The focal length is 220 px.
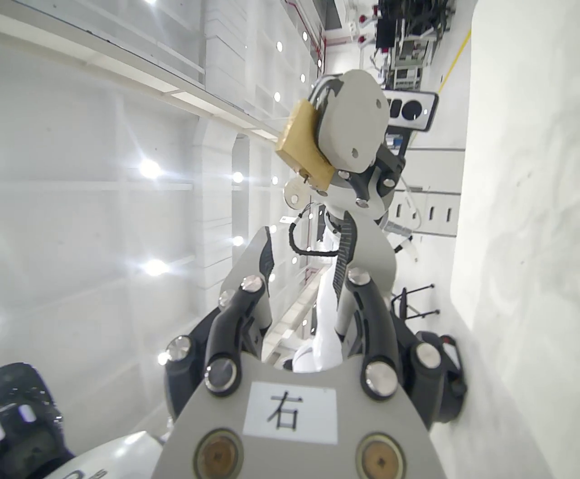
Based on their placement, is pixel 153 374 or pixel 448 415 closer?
pixel 448 415

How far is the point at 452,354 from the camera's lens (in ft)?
4.667

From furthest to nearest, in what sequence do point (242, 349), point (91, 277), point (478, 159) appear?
1. point (91, 277)
2. point (478, 159)
3. point (242, 349)

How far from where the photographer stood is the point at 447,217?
1.617 metres

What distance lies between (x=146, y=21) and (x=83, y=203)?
2.819 meters

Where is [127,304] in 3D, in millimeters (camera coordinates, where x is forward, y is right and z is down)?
(3092, -2380, 1213)

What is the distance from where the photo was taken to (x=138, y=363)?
317.9cm

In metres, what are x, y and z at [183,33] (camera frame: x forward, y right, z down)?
(3.580, -1.805, -3.288)

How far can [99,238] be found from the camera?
8.944 feet

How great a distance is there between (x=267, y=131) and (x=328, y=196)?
16.628 ft

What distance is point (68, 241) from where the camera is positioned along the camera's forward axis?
2.419 m

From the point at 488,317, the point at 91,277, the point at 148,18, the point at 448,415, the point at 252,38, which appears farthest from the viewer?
the point at 252,38

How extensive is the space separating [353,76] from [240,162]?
16.643ft

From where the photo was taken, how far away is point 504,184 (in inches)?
11.83

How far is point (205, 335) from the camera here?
0.083 metres

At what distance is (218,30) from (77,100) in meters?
2.735

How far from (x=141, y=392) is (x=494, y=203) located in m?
4.817

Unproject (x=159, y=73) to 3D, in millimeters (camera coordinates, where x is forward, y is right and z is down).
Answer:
(2508, -1538, -1796)

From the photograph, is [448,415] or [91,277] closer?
[448,415]

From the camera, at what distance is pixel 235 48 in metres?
4.095

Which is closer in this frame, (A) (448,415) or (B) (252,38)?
(A) (448,415)

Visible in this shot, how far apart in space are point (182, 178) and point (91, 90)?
63.36 inches

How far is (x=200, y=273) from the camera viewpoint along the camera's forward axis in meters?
4.112
